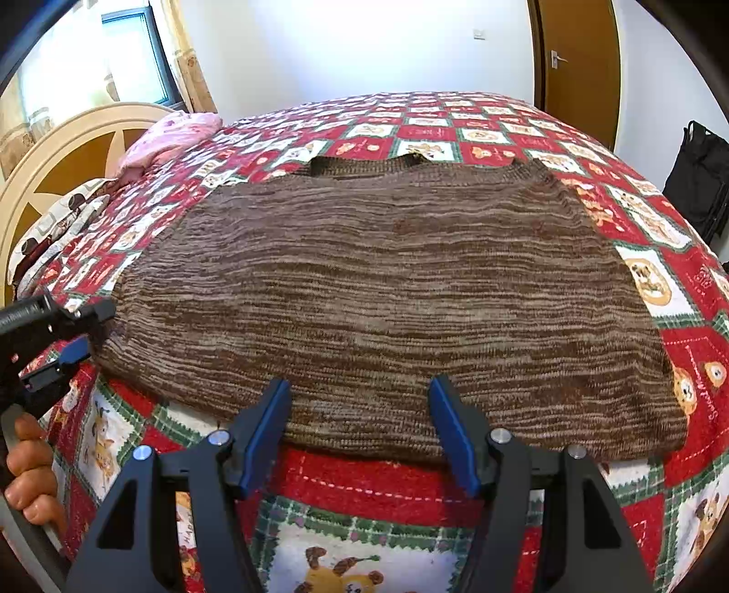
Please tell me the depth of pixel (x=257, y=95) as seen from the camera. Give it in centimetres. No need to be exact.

165 cm.

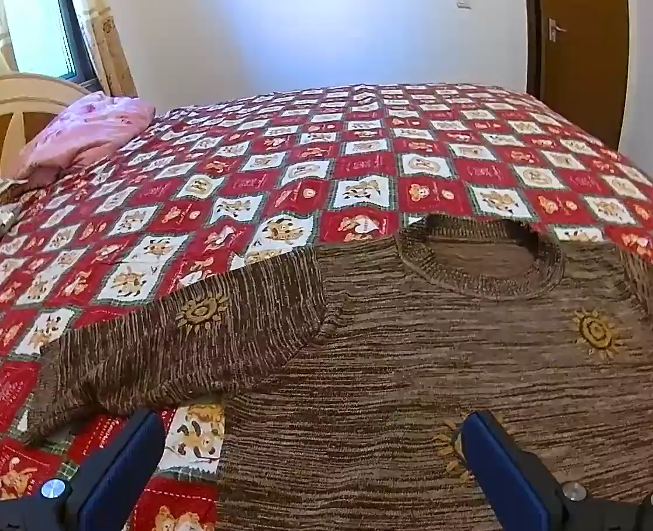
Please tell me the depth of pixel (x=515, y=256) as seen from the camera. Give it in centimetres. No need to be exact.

34 cm.

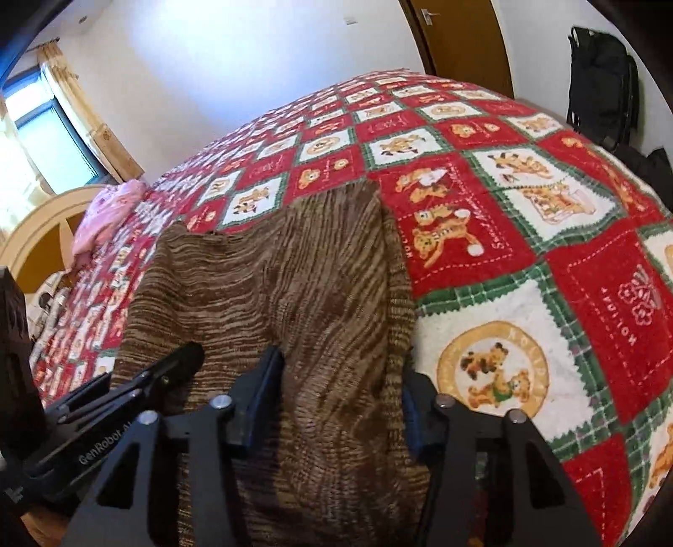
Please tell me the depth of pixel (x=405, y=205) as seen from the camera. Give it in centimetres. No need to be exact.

18 cm.

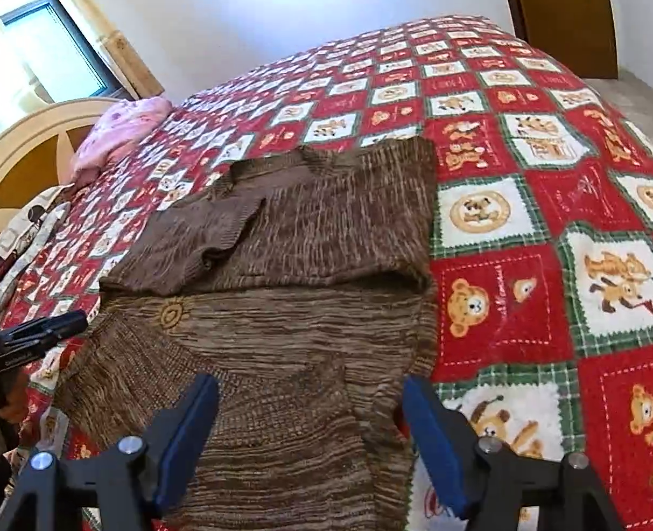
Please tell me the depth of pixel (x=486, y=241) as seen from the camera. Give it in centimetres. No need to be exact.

22 cm.

